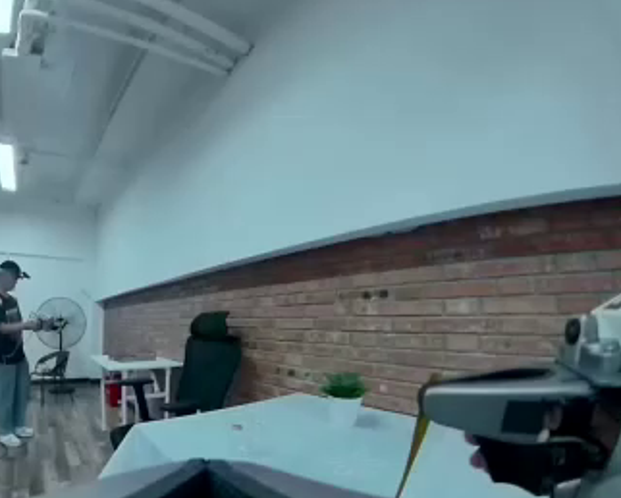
Is pixel [33, 275] in excess of 7 m from the lens? Return JSON. -> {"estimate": false}
Could you estimate how far pixel [132, 313] is from the camera? Report lengths in m. Return JSON. -> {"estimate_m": 2.76}
Tell me which of pixel [159, 388] and pixel [321, 190] sits nearer to the lens. Return JSON. -> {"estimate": "pixel [321, 190]"}
